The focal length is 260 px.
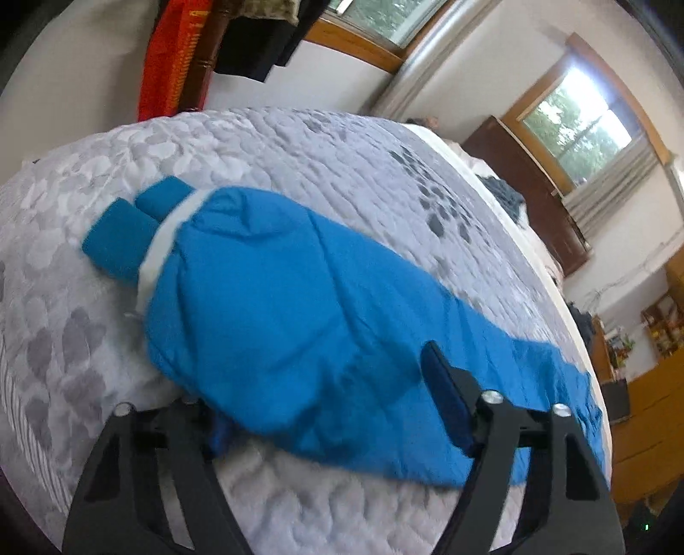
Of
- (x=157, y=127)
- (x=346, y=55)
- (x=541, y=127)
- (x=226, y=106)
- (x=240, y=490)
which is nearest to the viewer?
(x=240, y=490)

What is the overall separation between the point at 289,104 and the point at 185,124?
1234 mm

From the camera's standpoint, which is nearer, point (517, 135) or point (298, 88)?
point (298, 88)

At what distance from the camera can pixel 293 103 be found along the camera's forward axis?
1.136m

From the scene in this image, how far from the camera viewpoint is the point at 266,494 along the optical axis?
0.310 feet

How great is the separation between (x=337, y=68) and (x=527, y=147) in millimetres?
2039

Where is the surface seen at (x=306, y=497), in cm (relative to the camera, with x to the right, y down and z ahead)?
(-1.9, 11.4, 10.3)

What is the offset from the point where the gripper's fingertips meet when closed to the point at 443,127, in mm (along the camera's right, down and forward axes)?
(1042, -1634, 2143)

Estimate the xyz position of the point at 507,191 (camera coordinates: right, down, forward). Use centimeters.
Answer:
(139.8, -76.2, 183.8)

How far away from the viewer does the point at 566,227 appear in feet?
6.128

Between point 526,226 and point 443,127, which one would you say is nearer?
point 526,226

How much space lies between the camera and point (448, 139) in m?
2.290

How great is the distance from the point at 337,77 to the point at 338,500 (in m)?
1.634

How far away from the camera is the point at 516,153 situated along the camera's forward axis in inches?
75.70

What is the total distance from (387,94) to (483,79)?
137.2 cm

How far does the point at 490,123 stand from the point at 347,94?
5.261 ft

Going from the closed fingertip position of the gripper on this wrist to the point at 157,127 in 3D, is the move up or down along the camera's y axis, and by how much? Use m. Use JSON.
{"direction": "up", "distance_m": 0.164}

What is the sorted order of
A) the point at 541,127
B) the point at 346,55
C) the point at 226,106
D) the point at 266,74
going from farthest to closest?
the point at 541,127
the point at 346,55
the point at 226,106
the point at 266,74

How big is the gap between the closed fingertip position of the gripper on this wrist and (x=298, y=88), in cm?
139.2

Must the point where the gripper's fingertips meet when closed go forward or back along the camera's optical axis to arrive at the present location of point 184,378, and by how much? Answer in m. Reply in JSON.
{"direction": "back", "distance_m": 0.047}

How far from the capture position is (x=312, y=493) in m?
0.106

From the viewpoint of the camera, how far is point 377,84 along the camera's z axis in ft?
4.565

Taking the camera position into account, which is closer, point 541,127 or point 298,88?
point 298,88

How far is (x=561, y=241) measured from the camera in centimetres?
194.3

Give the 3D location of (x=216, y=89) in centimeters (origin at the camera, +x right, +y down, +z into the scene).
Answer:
(-50.6, -76.3, 74.6)

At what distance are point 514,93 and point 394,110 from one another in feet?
4.823

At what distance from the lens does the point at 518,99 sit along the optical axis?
5.577 feet
